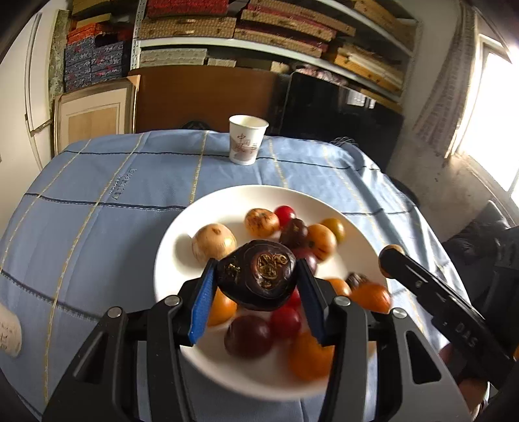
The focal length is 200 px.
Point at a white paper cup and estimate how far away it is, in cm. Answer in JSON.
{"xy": [248, 140], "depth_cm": 34.6}
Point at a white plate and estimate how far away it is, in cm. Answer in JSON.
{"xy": [182, 234], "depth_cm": 20.1}
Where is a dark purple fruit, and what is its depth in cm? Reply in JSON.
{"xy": [258, 274], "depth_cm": 10.5}
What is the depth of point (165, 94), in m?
0.898
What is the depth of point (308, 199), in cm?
28.5
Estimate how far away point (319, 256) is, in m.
0.212
